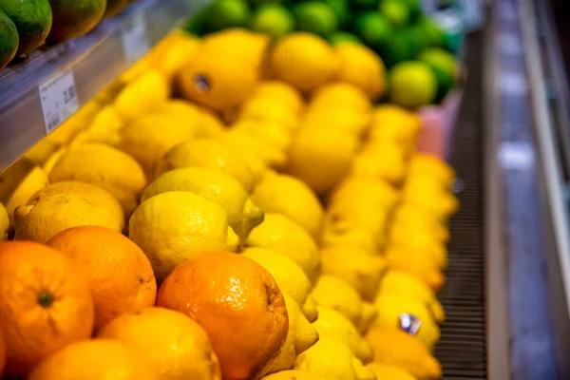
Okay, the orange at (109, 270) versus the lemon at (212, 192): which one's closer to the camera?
orange

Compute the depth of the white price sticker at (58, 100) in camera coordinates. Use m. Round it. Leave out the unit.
0.83

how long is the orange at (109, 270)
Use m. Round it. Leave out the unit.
0.07

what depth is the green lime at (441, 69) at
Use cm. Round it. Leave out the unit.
145

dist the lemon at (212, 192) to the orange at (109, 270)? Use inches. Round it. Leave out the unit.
5

